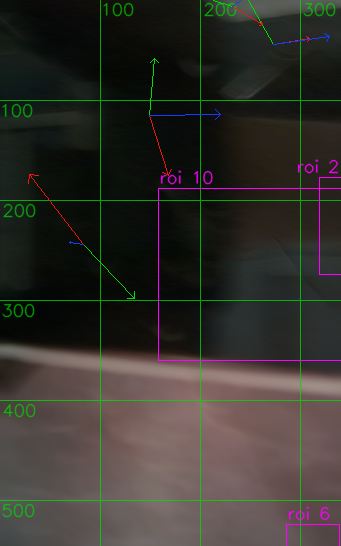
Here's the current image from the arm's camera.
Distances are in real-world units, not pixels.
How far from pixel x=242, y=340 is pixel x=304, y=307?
0.5 in
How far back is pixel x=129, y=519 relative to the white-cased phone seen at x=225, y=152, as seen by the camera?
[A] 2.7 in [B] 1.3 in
B
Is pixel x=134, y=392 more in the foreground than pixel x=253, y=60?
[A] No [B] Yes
A
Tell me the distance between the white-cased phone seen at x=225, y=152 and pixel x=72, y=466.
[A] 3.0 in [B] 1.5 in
A
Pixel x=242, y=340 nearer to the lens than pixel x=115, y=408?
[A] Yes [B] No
A
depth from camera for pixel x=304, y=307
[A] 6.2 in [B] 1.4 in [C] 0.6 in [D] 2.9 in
D
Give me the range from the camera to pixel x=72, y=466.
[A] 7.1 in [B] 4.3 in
B
